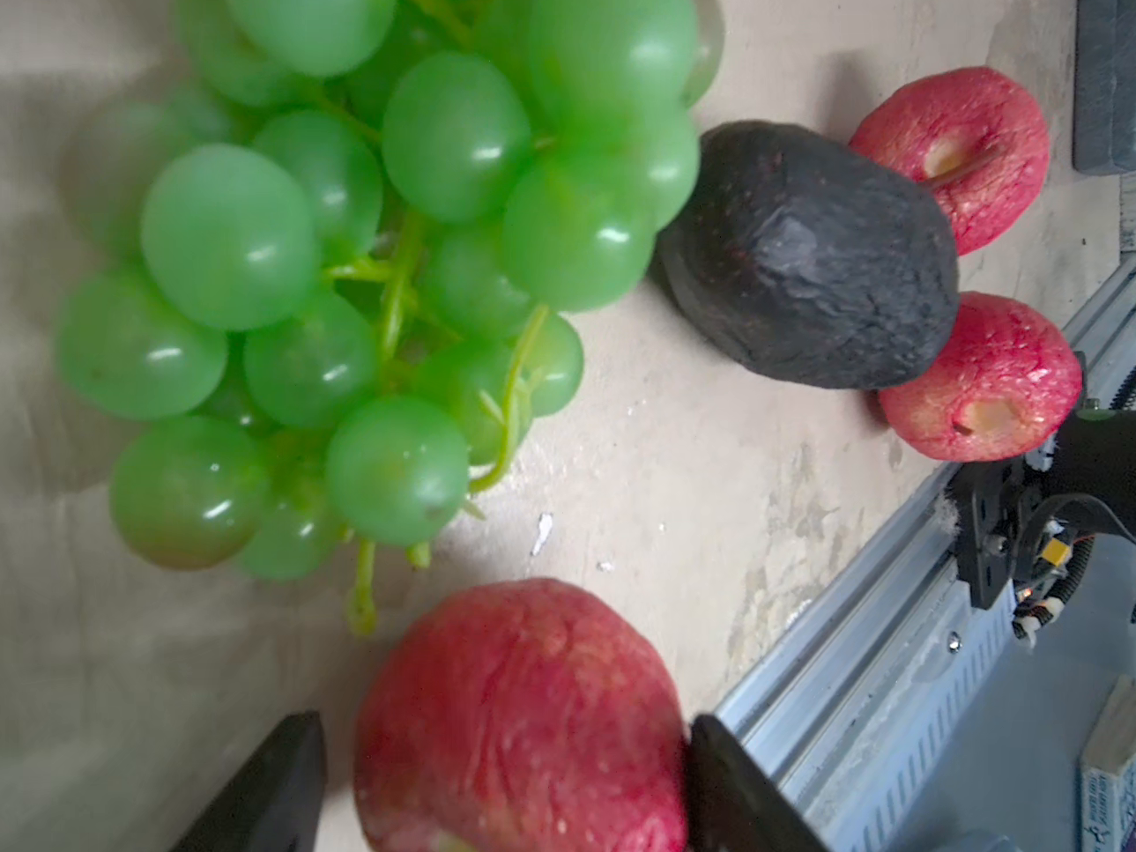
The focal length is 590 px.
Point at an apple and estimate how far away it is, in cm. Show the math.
Location: (522, 719)
Endpoints: (355, 772), (682, 766)
Span in pixels = √((682 − 355)² + (772 − 766)²) = 327 px
Actual span ≈ 5.0 cm
Depth = focal length × actual span ÷ span in pixels = 590 × 5.0 ÷ 327 = 9.0 cm
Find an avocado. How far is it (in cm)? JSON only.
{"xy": [809, 256], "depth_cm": 12.8}
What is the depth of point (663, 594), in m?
0.170
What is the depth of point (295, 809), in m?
0.089
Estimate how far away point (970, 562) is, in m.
0.293
